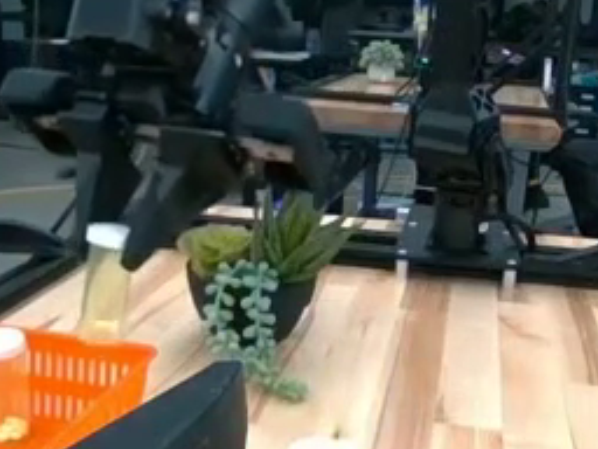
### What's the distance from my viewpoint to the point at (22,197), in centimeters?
379.8

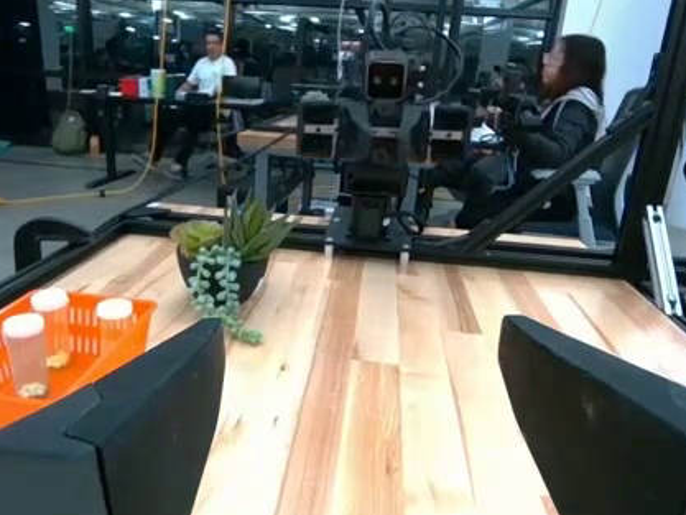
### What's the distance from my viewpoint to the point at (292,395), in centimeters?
43.3

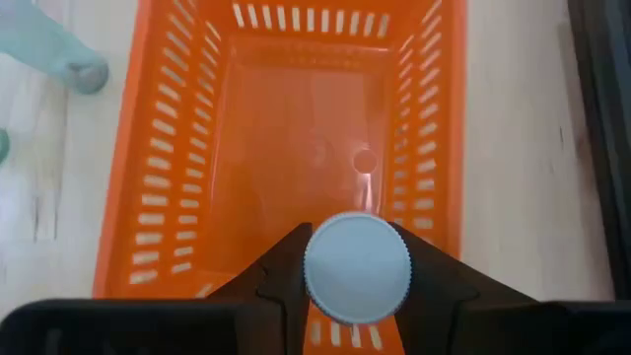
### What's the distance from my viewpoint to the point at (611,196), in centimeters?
15.3

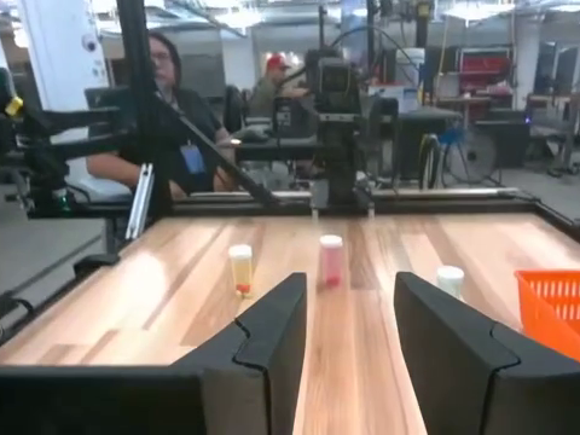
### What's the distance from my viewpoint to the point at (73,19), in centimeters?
342.0

